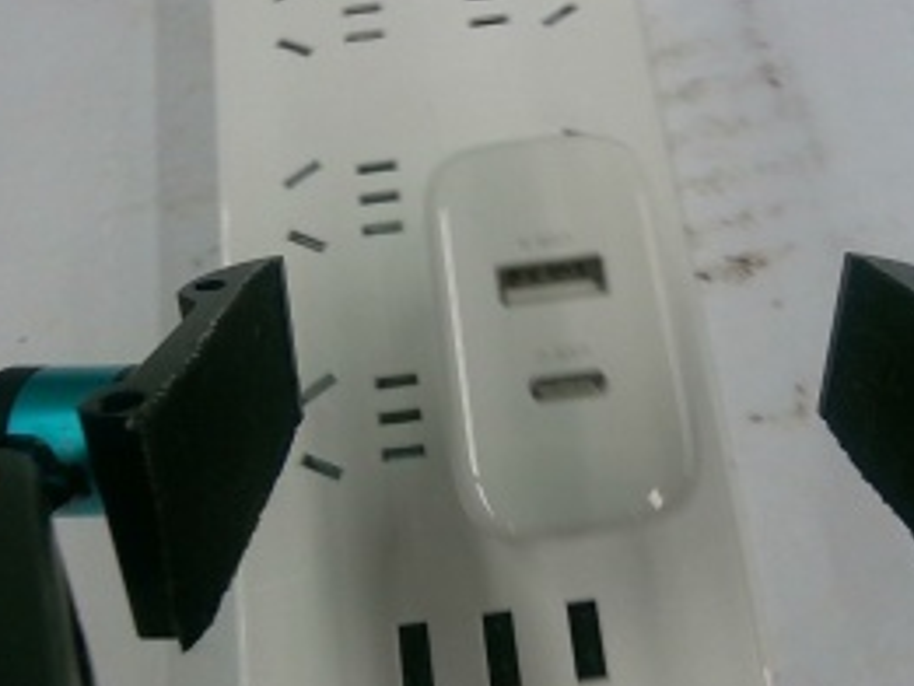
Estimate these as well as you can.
length estimate for the white charger: 73mm
the white charger aperture needed: 40mm
the white power strip seen at (460, 85) → the white charger seen at (565, 337) length: 55mm
